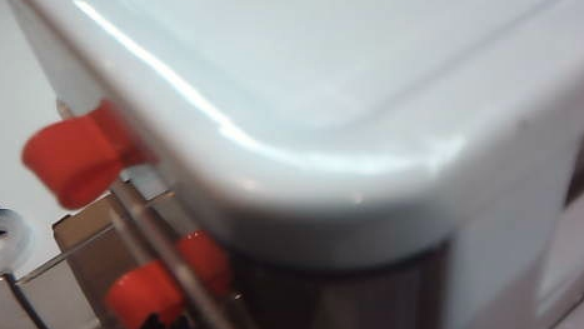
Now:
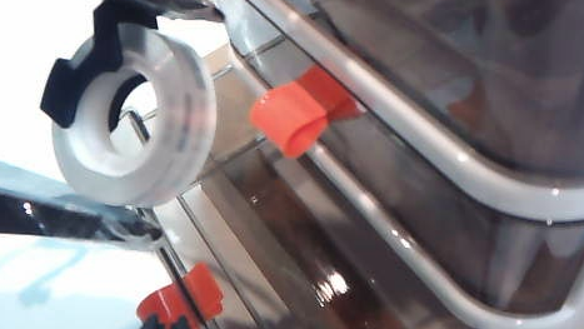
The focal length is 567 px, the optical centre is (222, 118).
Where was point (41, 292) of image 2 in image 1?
out of view
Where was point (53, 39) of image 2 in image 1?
out of view
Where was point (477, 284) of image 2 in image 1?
out of view
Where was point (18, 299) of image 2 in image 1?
out of view
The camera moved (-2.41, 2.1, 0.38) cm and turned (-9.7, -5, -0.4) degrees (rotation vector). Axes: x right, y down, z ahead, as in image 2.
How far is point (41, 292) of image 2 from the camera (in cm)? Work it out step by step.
Same point in image 1: out of view, so can't triangulate
Depth by eye ≈ 32.2 cm
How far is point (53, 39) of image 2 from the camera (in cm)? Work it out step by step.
Same point in image 1: out of view, so can't triangulate
Depth by eye ≈ 47.7 cm
